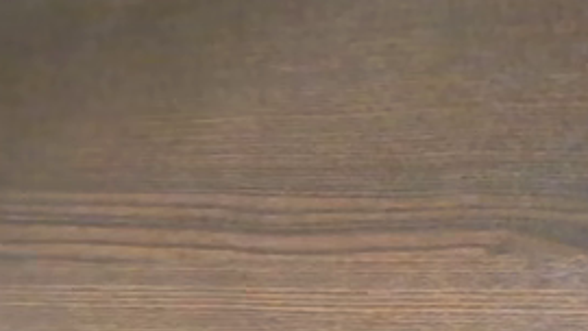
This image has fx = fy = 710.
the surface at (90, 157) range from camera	37.6 centimeters.
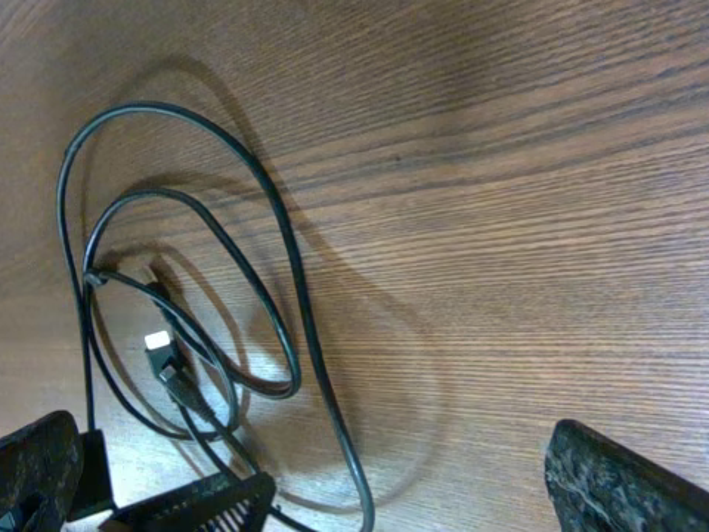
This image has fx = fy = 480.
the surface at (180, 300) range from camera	30.6 centimeters.
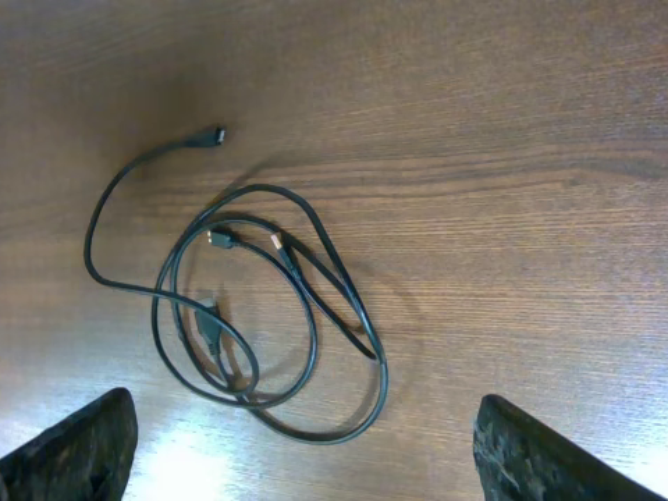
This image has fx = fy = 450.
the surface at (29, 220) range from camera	49.7 centimeters.
